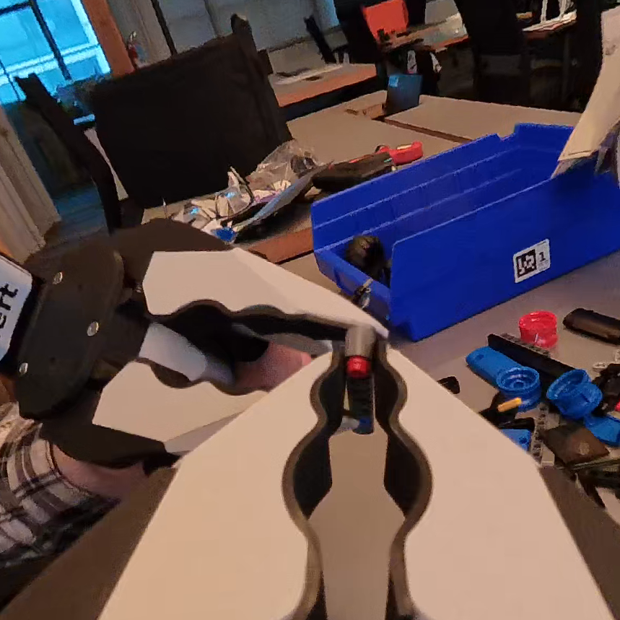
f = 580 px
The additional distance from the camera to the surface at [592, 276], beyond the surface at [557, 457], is 21.0 centimetres.
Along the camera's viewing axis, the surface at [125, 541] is 7.9 centimetres out.
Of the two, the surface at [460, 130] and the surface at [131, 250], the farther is the surface at [460, 130].
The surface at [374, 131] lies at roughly 140.1 centimetres from the camera.
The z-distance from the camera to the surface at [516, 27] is 251.6 centimetres.
